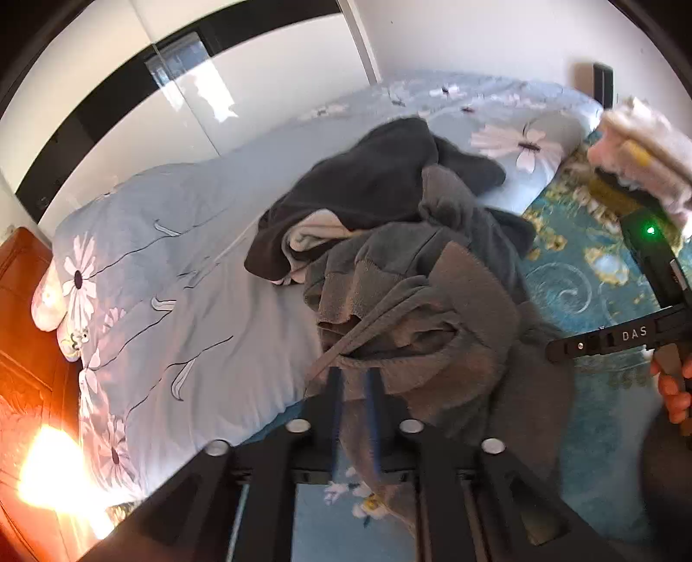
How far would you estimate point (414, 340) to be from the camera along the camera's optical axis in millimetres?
185

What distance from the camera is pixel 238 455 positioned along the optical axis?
6.3cm

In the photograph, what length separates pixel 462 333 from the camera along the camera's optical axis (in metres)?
0.17

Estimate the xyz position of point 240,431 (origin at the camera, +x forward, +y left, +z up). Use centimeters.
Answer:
(25.5, 12.1, -14.4)

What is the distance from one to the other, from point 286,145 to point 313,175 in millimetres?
451

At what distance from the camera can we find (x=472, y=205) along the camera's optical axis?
26.1cm

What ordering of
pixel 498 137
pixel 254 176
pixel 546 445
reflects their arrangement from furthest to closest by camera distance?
1. pixel 254 176
2. pixel 498 137
3. pixel 546 445

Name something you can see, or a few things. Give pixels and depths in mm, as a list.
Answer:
- bed [182,277]: 440 mm
- grey sweater [415,303]: 175 mm

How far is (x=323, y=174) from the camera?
381 mm

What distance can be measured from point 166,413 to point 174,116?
1197mm

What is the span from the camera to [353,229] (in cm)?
30.7

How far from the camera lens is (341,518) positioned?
0.22m

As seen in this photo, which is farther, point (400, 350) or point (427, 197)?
point (427, 197)

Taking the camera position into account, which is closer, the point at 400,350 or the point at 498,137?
the point at 400,350

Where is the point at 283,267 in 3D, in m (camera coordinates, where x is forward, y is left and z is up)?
(0.328, 0.083, 0.043)

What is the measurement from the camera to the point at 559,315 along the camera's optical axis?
267 mm

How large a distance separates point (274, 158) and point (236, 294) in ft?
1.64

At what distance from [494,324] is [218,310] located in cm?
35.9
